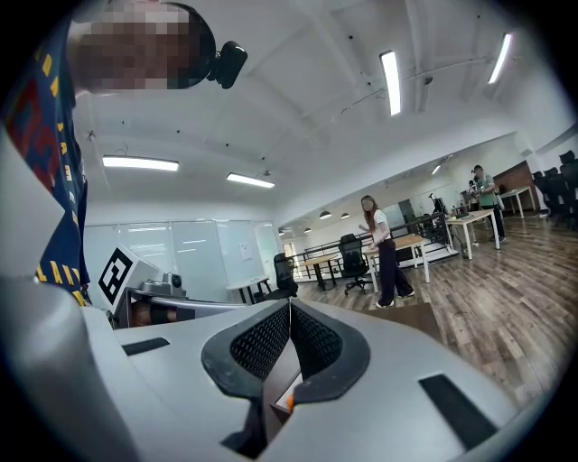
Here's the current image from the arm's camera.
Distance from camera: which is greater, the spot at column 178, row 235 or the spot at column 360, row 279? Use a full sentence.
Checking the spot at column 178, row 235 against the spot at column 360, row 279, the farther from the camera turns out to be the spot at column 360, row 279.
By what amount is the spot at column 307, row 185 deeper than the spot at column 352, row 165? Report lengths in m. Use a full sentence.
The depth of the spot at column 307, row 185 minus the depth of the spot at column 352, row 165 comes out to 0.89 meters.
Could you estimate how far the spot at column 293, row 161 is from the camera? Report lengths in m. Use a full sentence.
The spot at column 293, row 161 sits 3.75 meters from the camera.
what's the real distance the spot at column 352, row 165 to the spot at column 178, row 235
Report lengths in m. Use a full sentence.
The actual distance between the spot at column 352, row 165 and the spot at column 178, row 235 is close to 4.47 meters.
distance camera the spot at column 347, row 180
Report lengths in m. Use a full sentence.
From the viewpoint of this photo, the spot at column 347, row 180 is 3.30 meters away.
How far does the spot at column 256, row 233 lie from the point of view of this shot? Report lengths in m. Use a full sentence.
Looking through the camera, the spot at column 256, row 233 is about 4.12 meters away.
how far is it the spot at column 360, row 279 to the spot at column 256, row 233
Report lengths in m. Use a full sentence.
The Euclidean distance from the spot at column 360, row 279 to the spot at column 256, row 233 measures 3.14 meters.
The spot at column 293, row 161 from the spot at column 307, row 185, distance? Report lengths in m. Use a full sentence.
From the spot at column 293, row 161 to the spot at column 307, row 185 it is 0.82 meters.
